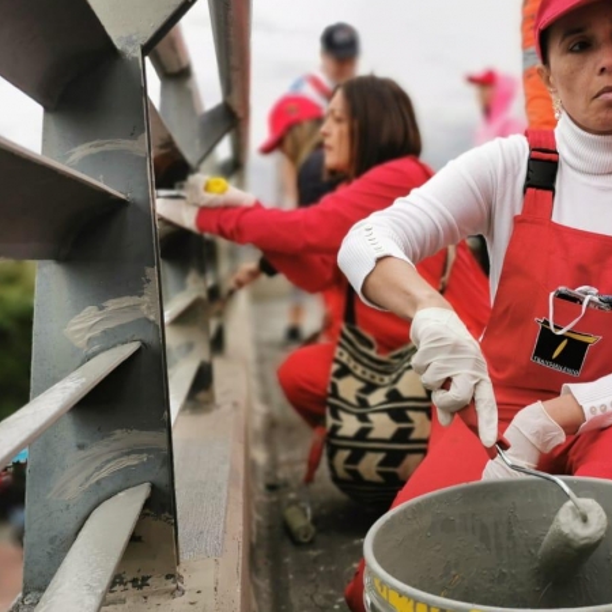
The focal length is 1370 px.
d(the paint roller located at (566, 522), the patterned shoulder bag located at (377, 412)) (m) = 1.10
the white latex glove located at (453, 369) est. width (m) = 0.09
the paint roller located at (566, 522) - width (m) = 0.10
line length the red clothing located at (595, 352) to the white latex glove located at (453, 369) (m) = 0.40
